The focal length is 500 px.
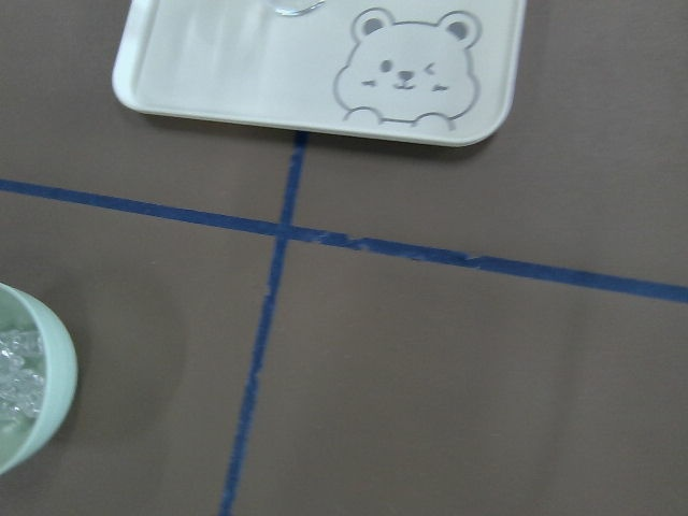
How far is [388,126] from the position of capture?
351mm

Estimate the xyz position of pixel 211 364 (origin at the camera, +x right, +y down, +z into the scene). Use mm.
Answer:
(-96, 78, 356)

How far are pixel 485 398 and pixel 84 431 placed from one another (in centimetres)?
29.0

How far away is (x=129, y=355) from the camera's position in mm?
371

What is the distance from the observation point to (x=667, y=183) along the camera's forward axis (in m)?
0.31

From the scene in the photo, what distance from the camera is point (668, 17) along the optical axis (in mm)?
326

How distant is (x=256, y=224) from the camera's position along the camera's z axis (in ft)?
1.20

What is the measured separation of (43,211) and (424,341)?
12.82 inches

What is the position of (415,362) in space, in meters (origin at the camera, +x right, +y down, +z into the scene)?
(0.046, 0.070, 0.325)

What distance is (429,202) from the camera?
340 mm

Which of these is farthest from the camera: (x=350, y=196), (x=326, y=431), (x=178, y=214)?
(x=178, y=214)

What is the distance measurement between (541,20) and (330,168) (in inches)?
6.99

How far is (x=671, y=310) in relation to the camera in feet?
0.97

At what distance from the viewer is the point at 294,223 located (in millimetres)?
360

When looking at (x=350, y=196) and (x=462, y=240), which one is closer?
(x=462, y=240)

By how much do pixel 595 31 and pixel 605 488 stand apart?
0.29 meters

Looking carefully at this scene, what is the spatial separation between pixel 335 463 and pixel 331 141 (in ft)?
0.73

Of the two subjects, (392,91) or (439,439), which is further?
(392,91)

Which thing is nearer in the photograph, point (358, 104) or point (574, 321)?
point (574, 321)

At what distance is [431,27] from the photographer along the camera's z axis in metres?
0.36

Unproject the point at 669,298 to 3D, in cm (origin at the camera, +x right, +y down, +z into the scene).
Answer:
(19.5, 2.5, 29.9)

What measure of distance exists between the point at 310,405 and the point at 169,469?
11.2cm

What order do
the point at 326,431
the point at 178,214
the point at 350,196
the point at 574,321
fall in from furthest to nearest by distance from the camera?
the point at 178,214 → the point at 350,196 → the point at 326,431 → the point at 574,321
